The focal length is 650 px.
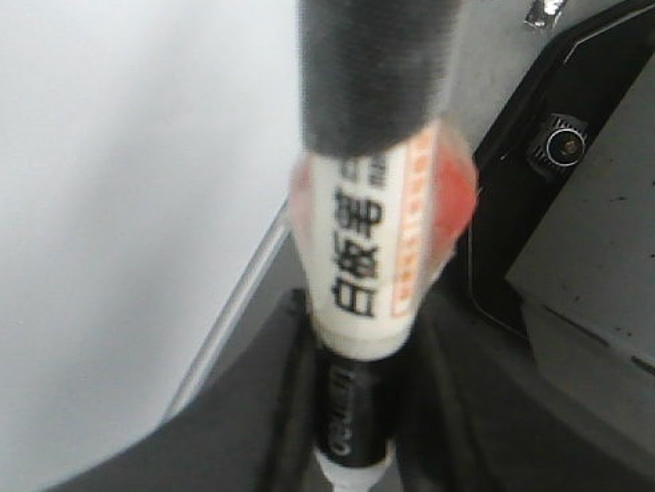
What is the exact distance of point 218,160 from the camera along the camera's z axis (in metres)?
0.31

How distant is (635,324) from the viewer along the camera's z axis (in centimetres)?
64.0

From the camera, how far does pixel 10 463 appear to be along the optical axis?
330 millimetres

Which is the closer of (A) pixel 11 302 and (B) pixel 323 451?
(B) pixel 323 451

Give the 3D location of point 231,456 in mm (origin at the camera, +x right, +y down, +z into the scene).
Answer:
(-9, 21, 68)

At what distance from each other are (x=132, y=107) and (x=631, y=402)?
2.130 feet

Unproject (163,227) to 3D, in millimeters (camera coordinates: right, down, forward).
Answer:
(-76, -9, 310)

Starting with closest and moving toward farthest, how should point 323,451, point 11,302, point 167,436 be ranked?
point 167,436, point 323,451, point 11,302

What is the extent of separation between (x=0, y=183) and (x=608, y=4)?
1.01 m

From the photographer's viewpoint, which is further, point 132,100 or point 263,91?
point 263,91

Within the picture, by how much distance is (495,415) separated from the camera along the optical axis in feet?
0.26

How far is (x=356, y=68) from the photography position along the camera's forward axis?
3.00 inches

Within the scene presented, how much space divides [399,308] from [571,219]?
77.6 cm

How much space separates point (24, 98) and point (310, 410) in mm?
176

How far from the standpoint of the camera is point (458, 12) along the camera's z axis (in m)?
0.07

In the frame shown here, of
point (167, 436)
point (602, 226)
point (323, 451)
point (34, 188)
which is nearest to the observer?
point (167, 436)

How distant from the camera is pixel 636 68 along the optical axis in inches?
34.24

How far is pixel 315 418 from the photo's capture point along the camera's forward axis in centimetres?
10.5

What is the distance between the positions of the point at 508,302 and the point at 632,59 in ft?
1.26

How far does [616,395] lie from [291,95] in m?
0.60

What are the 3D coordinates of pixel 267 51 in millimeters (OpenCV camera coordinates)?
(-27, -87, 290)

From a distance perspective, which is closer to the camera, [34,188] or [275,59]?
[34,188]

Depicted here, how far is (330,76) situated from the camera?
0.259 ft
